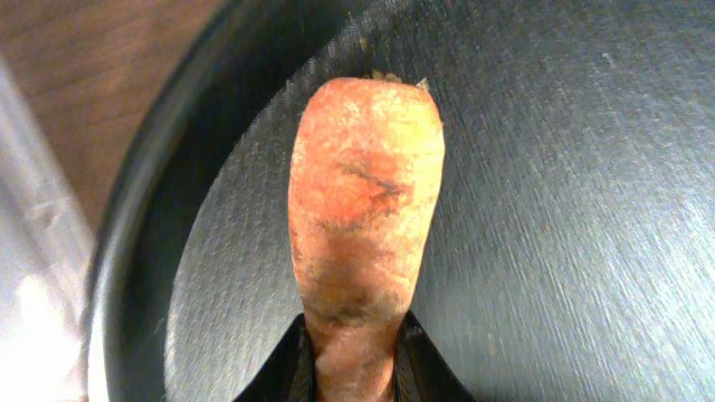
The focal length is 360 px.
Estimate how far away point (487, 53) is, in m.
0.089
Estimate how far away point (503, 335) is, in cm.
10.8
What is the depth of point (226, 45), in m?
0.087
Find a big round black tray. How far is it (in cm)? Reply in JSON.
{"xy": [559, 225], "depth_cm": 9.7}
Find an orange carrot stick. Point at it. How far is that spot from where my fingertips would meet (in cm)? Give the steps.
Where the fingertips would meet: at (354, 330), depth ≈ 9.5 cm
Orange carrot stick: at (363, 212), depth ≈ 7.0 cm
Ahead = object depth − fingertip depth = 7.0 − 9.5 = -2.5 cm
Right of the fingertips ≈ 0.2 cm
Down from the fingertips ≈ -3.2 cm
Distance = √(ahead² + right² + down²) = √((-2.5)² + 0.2² + (-3.2)²) = 4.1 cm
